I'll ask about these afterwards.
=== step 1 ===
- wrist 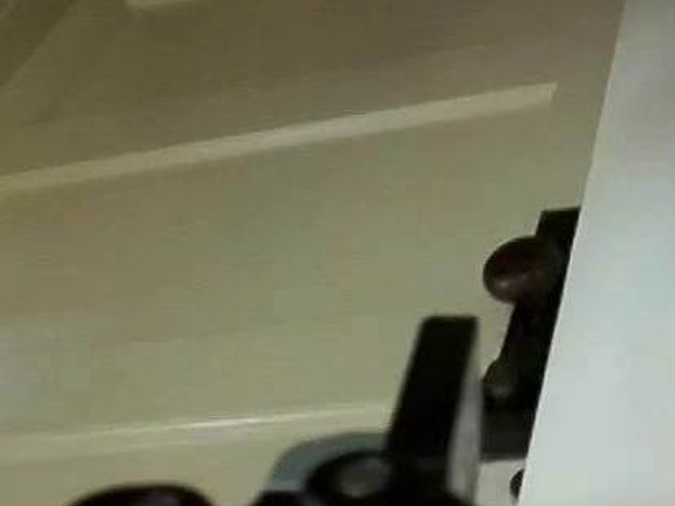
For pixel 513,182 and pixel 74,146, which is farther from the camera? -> Pixel 74,146.
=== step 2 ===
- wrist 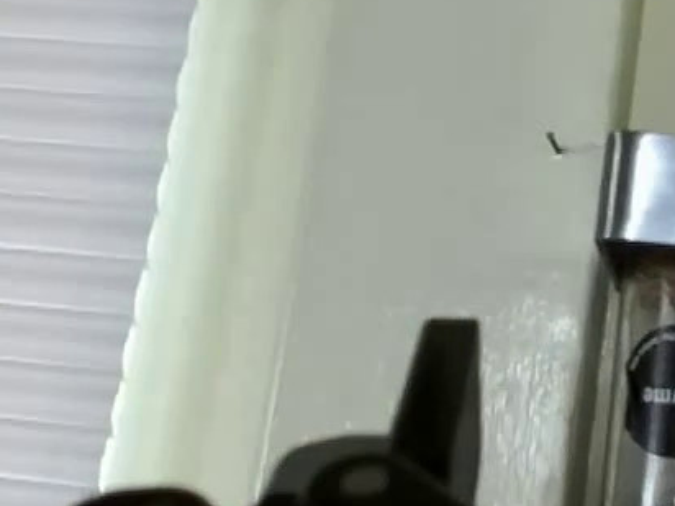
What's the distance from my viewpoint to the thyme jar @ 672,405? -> ~27.9 cm.
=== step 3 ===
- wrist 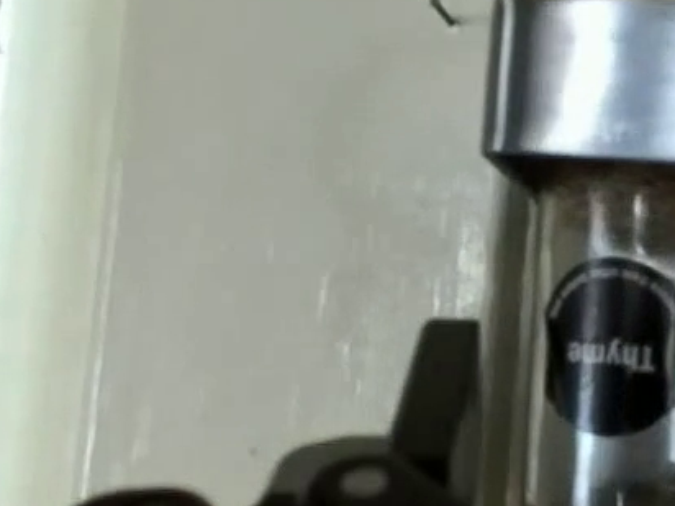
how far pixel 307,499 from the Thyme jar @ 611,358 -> ~10.7 cm.
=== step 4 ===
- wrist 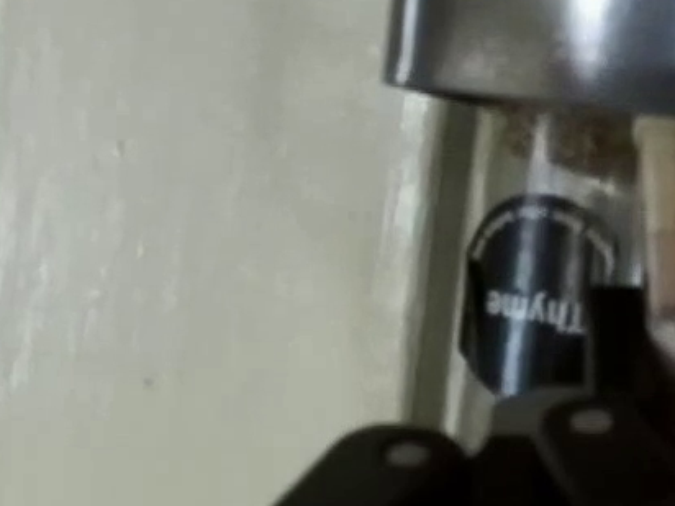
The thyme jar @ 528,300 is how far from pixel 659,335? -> ~3.6 cm.
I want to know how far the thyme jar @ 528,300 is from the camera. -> ~17.8 cm.
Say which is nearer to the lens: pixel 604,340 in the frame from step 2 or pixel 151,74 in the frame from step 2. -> Pixel 604,340 in the frame from step 2.
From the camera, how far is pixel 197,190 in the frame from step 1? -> ~122.0 cm.
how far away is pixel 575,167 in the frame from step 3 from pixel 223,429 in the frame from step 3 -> ~10.0 cm.
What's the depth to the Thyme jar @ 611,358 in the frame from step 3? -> ~20.9 cm.
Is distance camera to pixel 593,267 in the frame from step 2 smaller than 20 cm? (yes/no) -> No.
